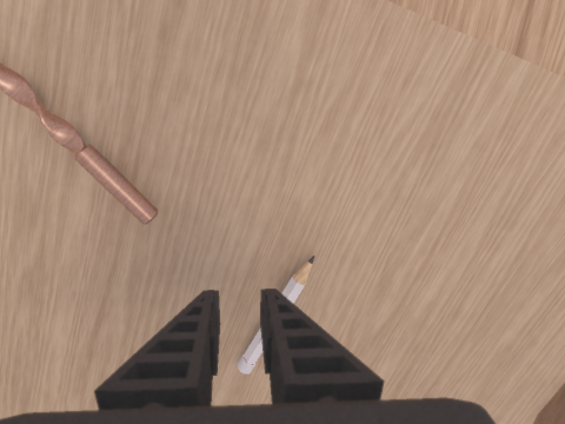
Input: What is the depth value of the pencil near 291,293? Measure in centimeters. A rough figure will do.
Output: About 19 cm
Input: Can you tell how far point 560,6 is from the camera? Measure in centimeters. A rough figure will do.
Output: About 16 cm
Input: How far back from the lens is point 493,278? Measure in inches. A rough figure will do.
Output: About 8 in
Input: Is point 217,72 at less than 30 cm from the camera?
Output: Yes
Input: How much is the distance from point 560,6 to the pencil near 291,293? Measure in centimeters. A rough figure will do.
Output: About 18 cm
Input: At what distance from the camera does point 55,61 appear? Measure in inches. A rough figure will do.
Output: About 5 in
